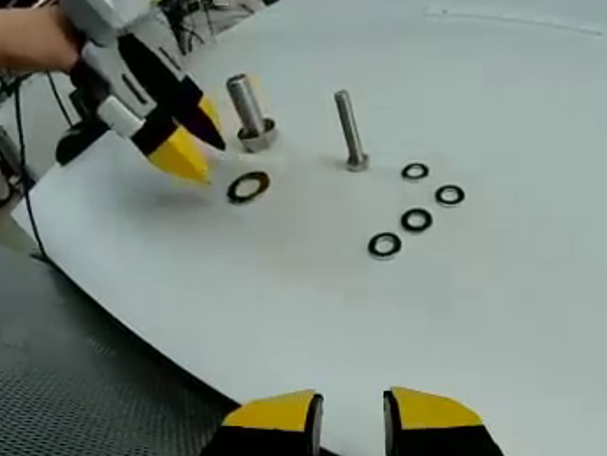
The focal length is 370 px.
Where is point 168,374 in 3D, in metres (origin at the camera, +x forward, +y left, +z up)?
(0.200, 0.082, -0.087)

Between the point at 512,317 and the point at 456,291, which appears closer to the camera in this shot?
the point at 512,317

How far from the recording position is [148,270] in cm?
26.4

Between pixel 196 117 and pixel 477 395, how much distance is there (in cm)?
27.1

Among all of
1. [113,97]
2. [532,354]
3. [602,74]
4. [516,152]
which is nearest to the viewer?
[532,354]

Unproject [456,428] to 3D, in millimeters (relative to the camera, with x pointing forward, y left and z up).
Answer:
(83, -40, -54)

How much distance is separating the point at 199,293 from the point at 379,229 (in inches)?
4.77

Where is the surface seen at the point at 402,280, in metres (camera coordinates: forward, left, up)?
(0.195, -0.053, -0.029)

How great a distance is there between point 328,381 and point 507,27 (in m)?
0.51

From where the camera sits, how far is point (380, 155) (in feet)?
0.90

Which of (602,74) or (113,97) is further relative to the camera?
(602,74)

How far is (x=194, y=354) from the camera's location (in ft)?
0.66

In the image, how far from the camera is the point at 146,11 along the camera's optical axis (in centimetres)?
19.4

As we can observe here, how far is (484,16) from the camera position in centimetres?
45.1

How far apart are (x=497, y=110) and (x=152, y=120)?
27.4 cm

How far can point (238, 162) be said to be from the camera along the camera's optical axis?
326 millimetres

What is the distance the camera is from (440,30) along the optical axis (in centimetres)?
43.6

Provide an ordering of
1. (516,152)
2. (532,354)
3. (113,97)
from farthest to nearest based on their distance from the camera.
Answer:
(516,152), (113,97), (532,354)

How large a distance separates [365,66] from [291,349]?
0.34m

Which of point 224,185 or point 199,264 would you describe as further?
point 224,185

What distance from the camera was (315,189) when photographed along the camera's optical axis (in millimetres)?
269

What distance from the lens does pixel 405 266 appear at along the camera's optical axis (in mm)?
201

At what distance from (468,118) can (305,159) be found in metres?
0.14
